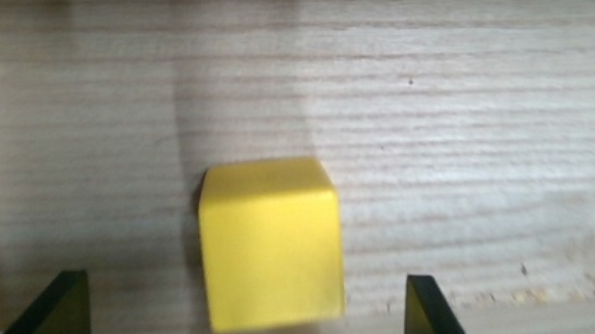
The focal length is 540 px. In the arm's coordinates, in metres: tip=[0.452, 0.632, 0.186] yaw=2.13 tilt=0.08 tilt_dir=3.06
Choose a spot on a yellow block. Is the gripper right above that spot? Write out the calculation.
Yellow block: pixel (266, 213)
Spot straight below the gripper: (252, 259)
Gap right in the picture ~ 0.004 m
Gap up in the picture ~ 0.016 m
Picture right, in the arm's axes = (cos(yaw), sin(yaw)) = (cos(2.13), sin(2.13)) = (-0.531, 0.848)
Picture up, in the arm's axes = (-sin(yaw), cos(yaw)) = (-0.848, -0.531)
Move = gap right * picture right + gap up * picture up = 0.004 * (-0.531, 0.848) + 0.016 * (-0.848, -0.531) = (-0.016, -0.005) m
Goal = tip + move = (0.452, 0.632) + (-0.016, -0.005) = (0.436, 0.627) m
Length of the move = sqrt((-0.016)**2 + (-0.005)**2) = 0.017 m
Lined up (within 0.02 m)? 0.017 < 0.02, so yes
